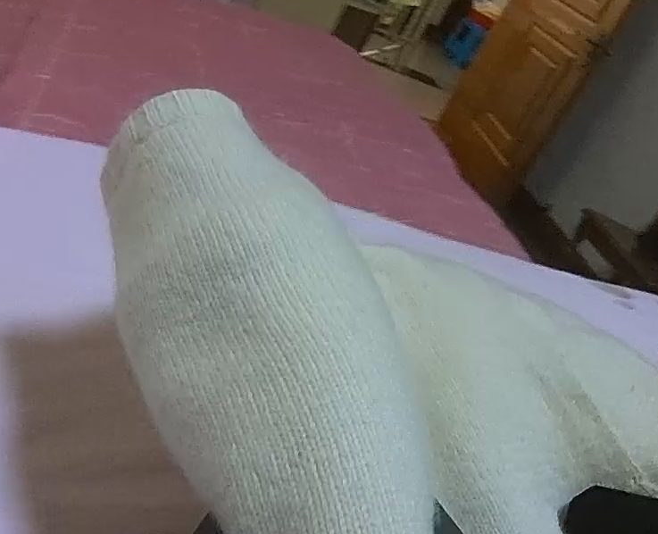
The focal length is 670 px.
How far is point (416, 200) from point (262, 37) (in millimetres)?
765

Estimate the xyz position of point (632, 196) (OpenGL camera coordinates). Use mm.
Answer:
(1347, 349, -2776)

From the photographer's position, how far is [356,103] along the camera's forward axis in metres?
1.63

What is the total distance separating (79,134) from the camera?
0.95 meters

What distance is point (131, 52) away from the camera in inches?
51.42

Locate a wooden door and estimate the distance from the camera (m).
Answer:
(579,30), 2.889 m

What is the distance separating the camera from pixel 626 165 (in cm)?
284.0

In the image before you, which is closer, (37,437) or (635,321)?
(37,437)

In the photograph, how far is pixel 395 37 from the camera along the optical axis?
15.574 ft

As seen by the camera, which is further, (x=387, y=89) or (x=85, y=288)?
(x=387, y=89)

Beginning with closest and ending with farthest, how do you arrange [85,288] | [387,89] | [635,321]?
[85,288]
[635,321]
[387,89]

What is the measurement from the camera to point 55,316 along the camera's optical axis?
27.0cm

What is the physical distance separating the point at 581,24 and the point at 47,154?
3.07m

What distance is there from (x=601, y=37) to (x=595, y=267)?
1071 mm

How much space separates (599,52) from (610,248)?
38.81 inches

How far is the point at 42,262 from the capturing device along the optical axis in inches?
11.40

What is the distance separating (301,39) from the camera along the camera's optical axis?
1925 millimetres

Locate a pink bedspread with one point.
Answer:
(44, 39)

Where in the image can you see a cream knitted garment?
[294, 396]

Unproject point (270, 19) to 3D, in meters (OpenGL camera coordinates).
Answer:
(-0.179, 0.769, -1.970)
